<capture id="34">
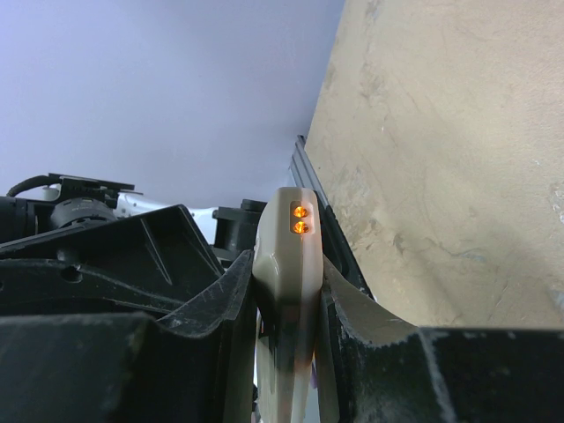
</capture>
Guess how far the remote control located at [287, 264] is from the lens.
Approx. 0.100 m.
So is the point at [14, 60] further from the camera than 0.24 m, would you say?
Yes.
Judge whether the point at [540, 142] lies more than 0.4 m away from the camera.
No.
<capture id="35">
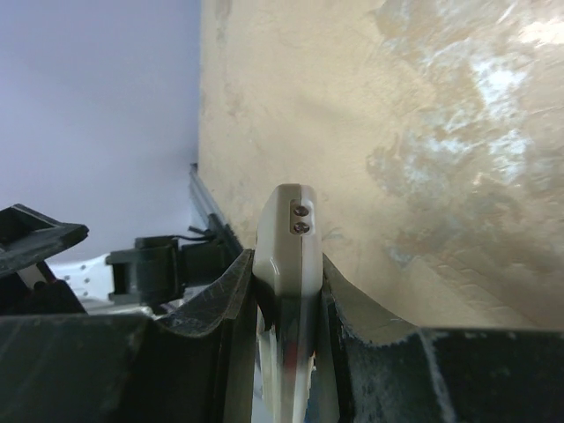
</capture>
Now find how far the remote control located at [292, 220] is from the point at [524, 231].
Approx. 0.094 m.
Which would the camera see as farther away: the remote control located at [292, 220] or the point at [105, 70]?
The point at [105, 70].
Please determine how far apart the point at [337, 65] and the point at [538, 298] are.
Approx. 0.183 m.
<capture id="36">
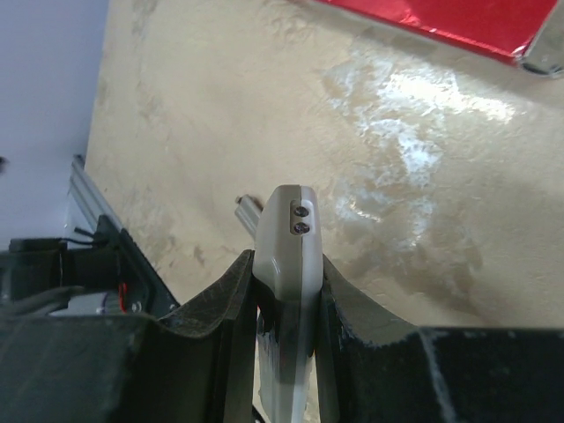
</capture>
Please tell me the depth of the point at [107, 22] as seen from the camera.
Approx. 0.537 m.
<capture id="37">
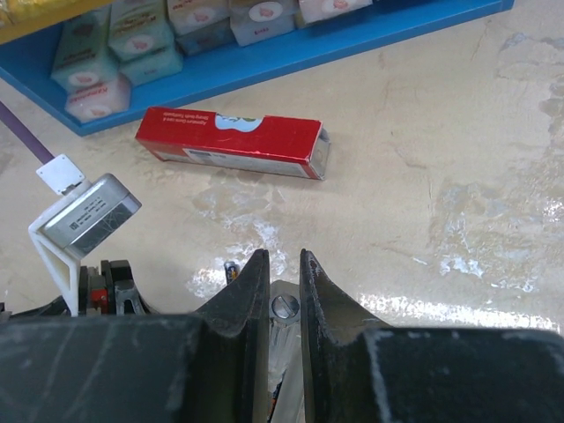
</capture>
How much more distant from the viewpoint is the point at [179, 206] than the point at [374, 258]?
Approx. 0.073 m.
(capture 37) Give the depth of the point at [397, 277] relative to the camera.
Approx. 0.268 m.
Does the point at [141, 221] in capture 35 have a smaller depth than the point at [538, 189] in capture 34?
No.
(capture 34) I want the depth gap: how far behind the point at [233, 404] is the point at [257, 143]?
Approx. 0.635 m.
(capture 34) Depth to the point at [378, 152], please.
Approx. 0.390 m.
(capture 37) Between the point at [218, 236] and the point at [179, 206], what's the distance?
Approx. 0.060 m.
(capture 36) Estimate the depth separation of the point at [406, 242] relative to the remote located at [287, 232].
Approx. 0.084 m.
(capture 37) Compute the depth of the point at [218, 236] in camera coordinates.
Approx. 0.325 m.
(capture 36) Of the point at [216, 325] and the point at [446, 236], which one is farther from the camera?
The point at [446, 236].
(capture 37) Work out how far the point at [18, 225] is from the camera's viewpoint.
Approx. 0.405 m.
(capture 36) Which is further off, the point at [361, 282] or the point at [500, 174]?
The point at [361, 282].
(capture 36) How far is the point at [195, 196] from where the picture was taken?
Approx. 0.356 m.
